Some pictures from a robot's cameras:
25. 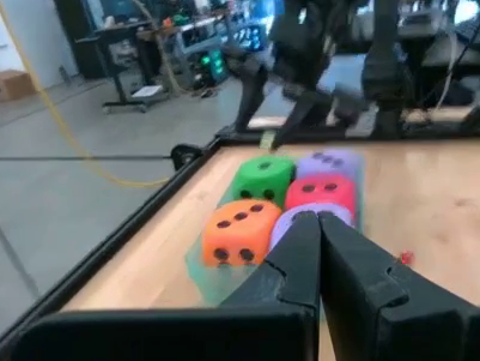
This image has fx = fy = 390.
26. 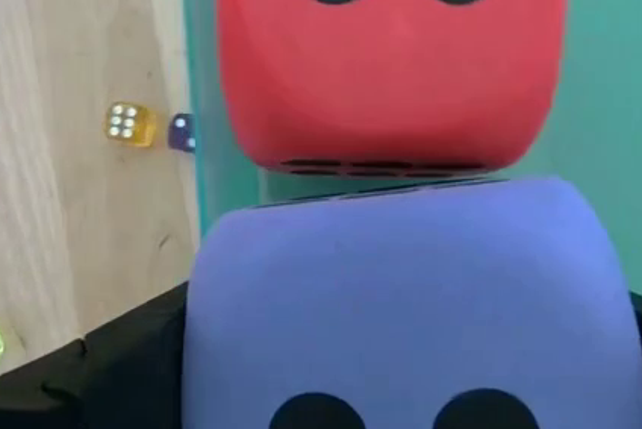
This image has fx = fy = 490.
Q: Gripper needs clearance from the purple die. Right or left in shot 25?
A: left
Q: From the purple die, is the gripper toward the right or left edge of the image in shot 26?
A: right
